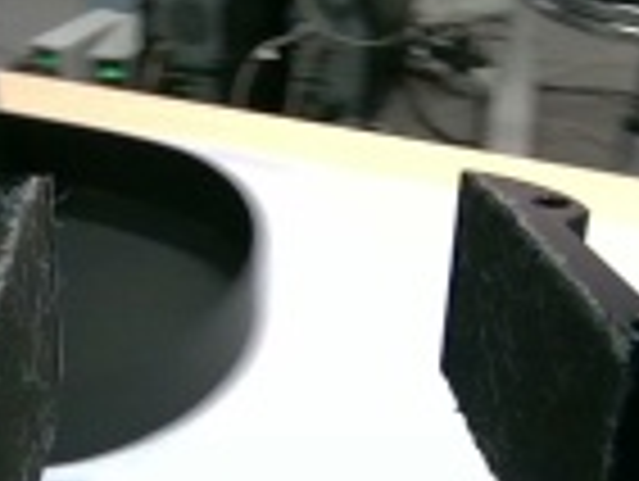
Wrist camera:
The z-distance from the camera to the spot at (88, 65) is 1.88 m.
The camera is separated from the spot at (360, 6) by 1.76 m.
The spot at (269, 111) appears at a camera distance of 1.85 m.
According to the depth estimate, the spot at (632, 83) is 2.10 m from the camera.
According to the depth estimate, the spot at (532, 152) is 1.86 m from the camera.
